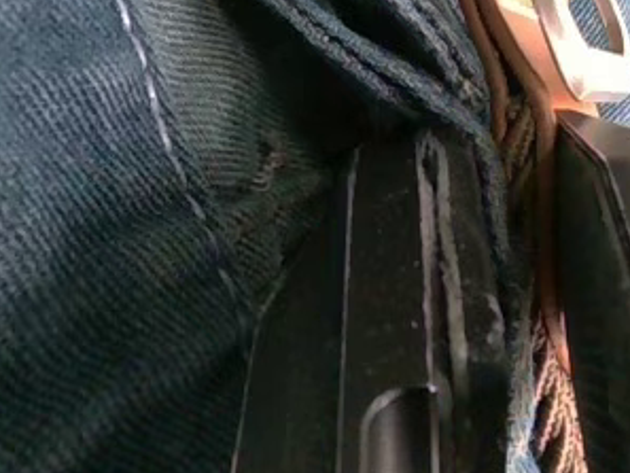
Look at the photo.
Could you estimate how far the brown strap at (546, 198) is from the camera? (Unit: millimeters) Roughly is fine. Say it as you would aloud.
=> eighty-four millimetres
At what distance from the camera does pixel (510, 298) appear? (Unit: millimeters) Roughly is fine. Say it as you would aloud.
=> eighty millimetres
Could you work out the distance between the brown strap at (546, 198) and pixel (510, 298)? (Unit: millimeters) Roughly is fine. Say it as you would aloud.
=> twelve millimetres
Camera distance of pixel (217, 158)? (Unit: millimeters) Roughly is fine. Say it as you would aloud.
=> eighty-six millimetres
